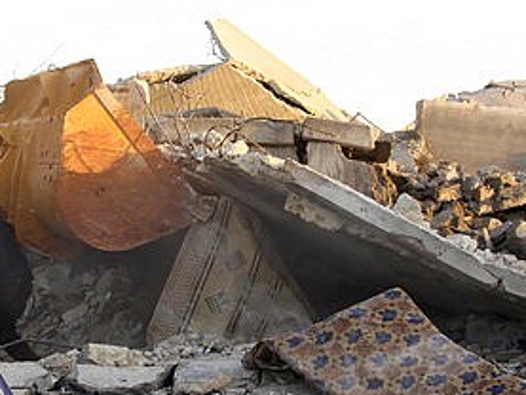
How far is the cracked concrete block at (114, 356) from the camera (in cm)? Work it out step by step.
Opposite edges: (81, 353), (146, 360)
True span ≈ 37.9 cm
Apparent span = √((146 − 81)² + (360 − 353)²) = 65 px
Focal length ≈ 1070 px
Depth = focal length × true span ÷ apparent span = 1070 × 37.9 ÷ 65 = 623.9 cm
